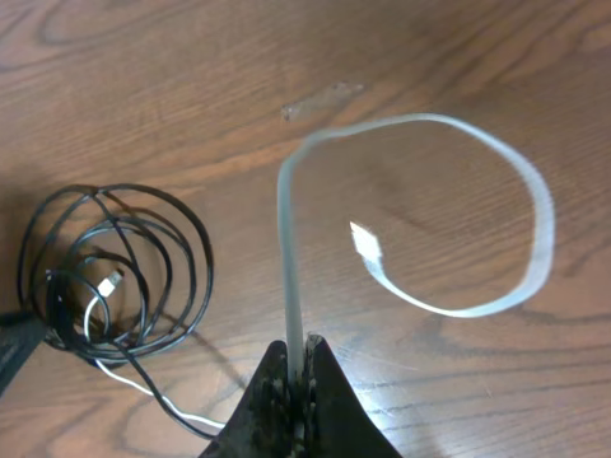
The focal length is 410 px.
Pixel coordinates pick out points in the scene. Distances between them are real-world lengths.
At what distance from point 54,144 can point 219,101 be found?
0.674ft

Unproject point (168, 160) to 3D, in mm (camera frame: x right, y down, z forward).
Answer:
(-145, -72, 430)

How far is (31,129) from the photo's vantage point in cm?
46.5

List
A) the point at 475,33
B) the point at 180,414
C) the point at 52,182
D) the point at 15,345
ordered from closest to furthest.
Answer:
the point at 15,345 < the point at 475,33 < the point at 180,414 < the point at 52,182

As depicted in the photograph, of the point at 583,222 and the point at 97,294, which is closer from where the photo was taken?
the point at 583,222

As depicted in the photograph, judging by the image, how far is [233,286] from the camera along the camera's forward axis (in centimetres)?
40.8

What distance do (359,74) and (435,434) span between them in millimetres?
337

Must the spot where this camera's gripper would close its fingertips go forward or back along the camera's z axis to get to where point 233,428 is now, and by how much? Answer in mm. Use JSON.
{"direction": "back", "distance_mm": 37}

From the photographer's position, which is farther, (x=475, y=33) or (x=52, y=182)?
(x=52, y=182)

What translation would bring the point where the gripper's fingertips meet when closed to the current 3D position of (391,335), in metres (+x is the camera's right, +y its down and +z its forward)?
(0.082, 0.062, 0.283)

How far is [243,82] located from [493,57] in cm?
23.7

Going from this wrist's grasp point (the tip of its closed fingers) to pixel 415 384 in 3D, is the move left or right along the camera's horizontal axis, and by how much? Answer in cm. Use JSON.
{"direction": "right", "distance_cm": 10.2}

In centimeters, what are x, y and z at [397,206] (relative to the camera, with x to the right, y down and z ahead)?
(8.4, -2.0, 38.4)

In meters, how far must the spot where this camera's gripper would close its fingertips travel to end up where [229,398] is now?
0.340

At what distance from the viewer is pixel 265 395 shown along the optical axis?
6.6cm

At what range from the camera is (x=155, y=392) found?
41.3cm

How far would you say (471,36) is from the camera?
383 mm

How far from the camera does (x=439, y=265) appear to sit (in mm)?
375

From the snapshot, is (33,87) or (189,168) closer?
(189,168)

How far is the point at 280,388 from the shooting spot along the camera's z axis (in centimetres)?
6.9

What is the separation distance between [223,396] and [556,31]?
17.92 inches

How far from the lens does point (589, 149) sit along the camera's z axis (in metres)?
0.359

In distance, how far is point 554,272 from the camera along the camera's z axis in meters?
0.357

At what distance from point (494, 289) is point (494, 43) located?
0.725 feet

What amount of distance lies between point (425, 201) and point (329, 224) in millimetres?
90

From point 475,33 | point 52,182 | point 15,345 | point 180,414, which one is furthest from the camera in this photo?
point 52,182

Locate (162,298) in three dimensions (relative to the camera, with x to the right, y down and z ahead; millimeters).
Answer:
(-148, 71, 418)
